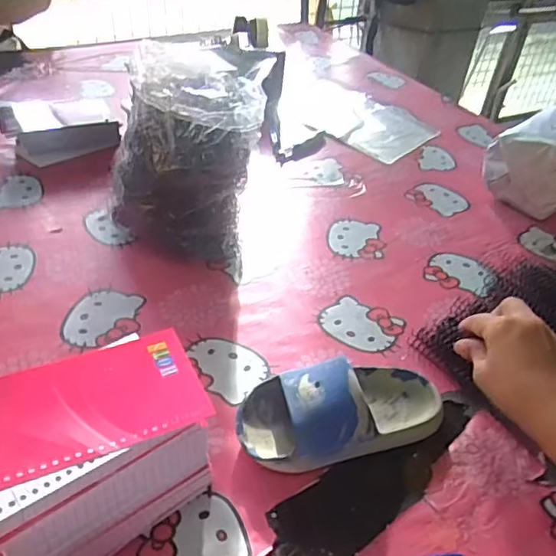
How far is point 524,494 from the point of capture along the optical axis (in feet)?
1.536

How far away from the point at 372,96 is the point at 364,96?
0.054 feet

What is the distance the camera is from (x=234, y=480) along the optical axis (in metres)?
0.452

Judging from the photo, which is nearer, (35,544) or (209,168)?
(35,544)

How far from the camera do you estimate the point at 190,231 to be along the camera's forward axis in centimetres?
63.2

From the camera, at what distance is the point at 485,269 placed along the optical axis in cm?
69.3

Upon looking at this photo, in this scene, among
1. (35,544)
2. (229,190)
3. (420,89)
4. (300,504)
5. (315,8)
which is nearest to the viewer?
(35,544)

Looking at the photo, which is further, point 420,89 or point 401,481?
point 420,89

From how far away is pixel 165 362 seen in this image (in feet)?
1.281

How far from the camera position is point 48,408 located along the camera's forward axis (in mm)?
353

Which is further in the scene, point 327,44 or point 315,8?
point 315,8

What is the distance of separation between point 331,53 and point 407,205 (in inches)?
24.10

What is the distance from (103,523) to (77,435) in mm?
62

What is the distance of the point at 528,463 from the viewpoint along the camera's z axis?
19.32 inches

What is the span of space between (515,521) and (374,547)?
0.115 metres

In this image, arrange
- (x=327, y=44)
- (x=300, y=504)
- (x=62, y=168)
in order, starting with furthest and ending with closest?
1. (x=327, y=44)
2. (x=62, y=168)
3. (x=300, y=504)

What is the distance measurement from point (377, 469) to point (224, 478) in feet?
0.399

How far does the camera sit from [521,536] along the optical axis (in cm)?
44.1

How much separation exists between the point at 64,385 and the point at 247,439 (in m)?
0.160

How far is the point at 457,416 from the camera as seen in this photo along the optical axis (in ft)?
1.703

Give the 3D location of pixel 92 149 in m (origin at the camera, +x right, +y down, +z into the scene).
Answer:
(-0.256, -0.177, 0.805)

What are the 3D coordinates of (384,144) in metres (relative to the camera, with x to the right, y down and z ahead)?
(0.175, -0.218, 0.954)

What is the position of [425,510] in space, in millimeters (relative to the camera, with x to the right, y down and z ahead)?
(113, 178, 448)
